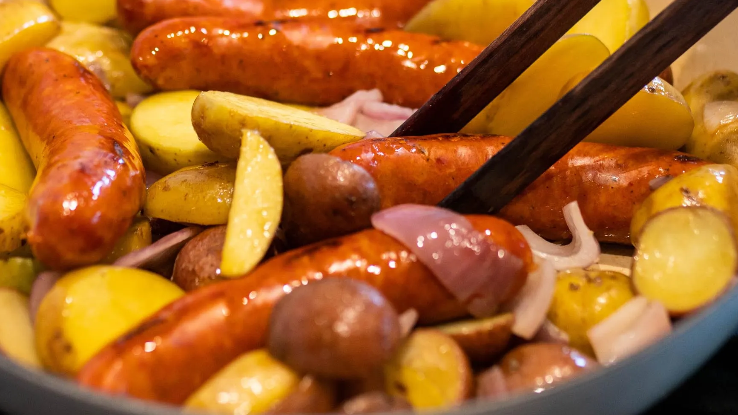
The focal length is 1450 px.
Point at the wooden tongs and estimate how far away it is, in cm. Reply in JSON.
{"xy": [654, 33], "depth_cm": 40.9}
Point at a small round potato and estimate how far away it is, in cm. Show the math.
Location: (334, 329)
Edge pixels: (270, 329), (397, 327)
Size in pixels = sqrt((397 - 270)**2 + (329 - 327)**2) = 127 px
True size ~ 3.4 cm
Distance from the camera = focal length * true size / size in pixels = 1450 * 3.4 / 127 = 38.8 cm
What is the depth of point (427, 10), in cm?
53.2
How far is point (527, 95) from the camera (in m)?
0.487
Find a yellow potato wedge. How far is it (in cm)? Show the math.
Location: (266, 122)
Edge pixels: (192, 116), (359, 138)
Size in pixels = sqrt((359 - 192)**2 + (138 - 116)**2) = 168 px
True size ~ 5.3 cm
Distance from the camera = focal length * true size / size in pixels = 1450 * 5.3 / 168 = 45.7 cm
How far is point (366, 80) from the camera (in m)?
0.510
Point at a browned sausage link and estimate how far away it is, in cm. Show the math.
Location: (251, 304)
Edge pixels: (78, 377), (511, 228)
Size in pixels = sqrt((511 - 78)**2 + (377 - 228)**2) = 458 px
True size ~ 12.7 cm
Distance from the camera = focal length * true size / size in pixels = 1450 * 12.7 / 458 = 40.2 cm
